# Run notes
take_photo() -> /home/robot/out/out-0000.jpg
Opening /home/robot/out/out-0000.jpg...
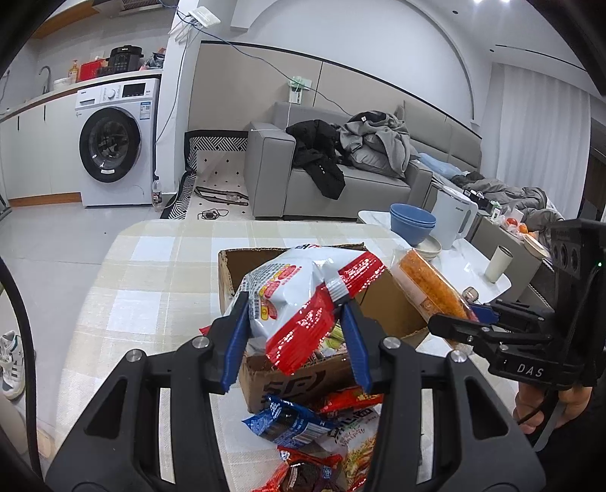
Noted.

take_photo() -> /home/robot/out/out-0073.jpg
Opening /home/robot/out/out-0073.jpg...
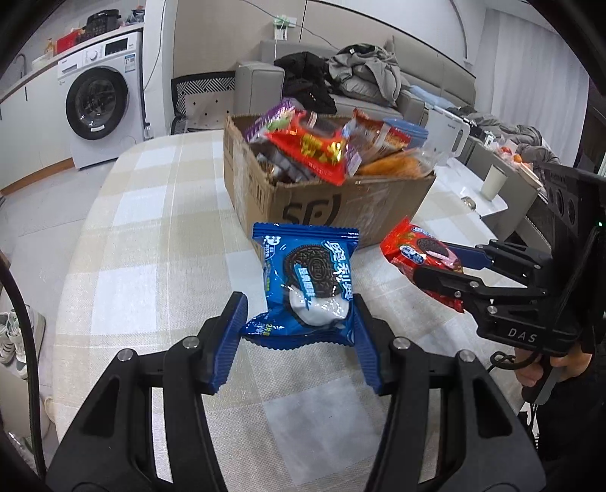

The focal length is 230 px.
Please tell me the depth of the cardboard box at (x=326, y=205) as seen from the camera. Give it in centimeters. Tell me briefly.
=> Approximately 22 cm.
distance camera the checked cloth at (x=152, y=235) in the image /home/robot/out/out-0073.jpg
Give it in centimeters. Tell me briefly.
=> Roughly 28 cm.
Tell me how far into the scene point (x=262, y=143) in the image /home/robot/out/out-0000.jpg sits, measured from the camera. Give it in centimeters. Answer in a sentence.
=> It's roughly 141 cm from the lens.
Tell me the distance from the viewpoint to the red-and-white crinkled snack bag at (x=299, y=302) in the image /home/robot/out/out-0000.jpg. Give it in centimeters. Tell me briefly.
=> Roughly 10 cm.
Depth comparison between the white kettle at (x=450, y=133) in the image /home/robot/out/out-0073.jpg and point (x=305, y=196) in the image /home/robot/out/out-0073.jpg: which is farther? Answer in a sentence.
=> The white kettle at (x=450, y=133) in the image /home/robot/out/out-0073.jpg lies farther out.
